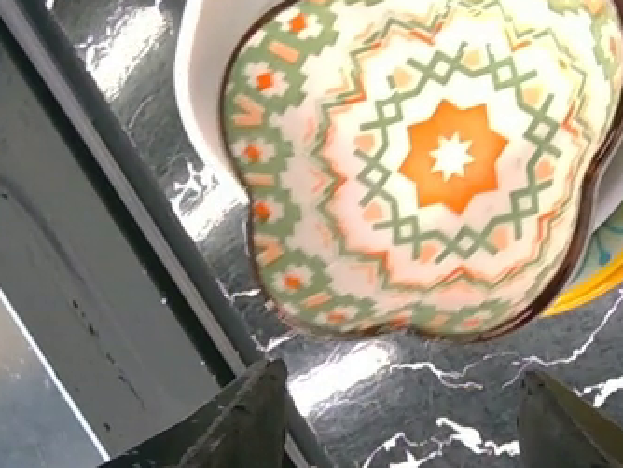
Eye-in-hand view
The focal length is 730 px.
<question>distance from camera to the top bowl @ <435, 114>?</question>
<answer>Seen from the camera, the top bowl @ <435, 114> lies at a depth of 18.0 cm.</answer>
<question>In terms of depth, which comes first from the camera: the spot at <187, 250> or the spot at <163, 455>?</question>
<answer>Of the spot at <187, 250> and the spot at <163, 455>, the lower depth value goes to the spot at <163, 455>.</answer>
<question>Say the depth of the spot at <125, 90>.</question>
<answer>The depth of the spot at <125, 90> is 35.7 cm.</answer>
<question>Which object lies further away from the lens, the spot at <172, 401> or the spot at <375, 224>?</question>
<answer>Between the spot at <172, 401> and the spot at <375, 224>, the more distant from the lens is the spot at <172, 401>.</answer>
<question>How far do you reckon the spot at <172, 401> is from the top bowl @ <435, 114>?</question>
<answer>The distance separating the spot at <172, 401> and the top bowl @ <435, 114> is roughly 27.2 cm.</answer>
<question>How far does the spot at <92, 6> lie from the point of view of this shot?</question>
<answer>In this image, the depth of the spot at <92, 6> is roughly 35.4 cm.</answer>
